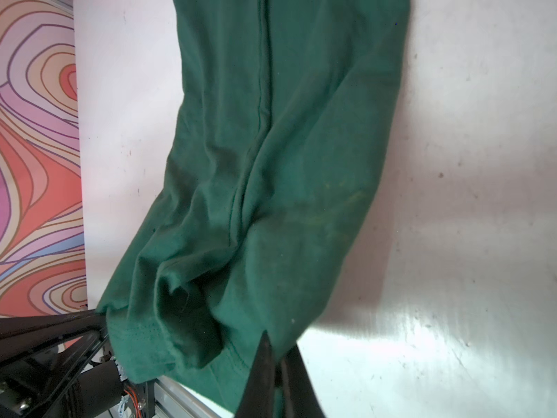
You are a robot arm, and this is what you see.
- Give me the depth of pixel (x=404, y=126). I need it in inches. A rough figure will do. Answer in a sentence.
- Measured from the camera, pixel (x=404, y=126) is 5 in away.
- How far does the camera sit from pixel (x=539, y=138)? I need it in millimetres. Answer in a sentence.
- Pixel (x=539, y=138) lies at roughly 98 mm from the camera.
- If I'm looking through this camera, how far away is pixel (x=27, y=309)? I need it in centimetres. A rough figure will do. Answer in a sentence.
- Pixel (x=27, y=309) lies at roughly 53 cm from the camera.
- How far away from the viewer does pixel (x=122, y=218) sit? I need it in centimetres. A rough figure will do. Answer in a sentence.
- Along the camera's viewing axis, pixel (x=122, y=218) is 40 cm out.
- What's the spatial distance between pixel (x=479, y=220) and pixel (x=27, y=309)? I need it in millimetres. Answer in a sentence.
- From pixel (x=479, y=220) to pixel (x=27, y=309) it is 811 mm.
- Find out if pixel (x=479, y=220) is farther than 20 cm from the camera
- no
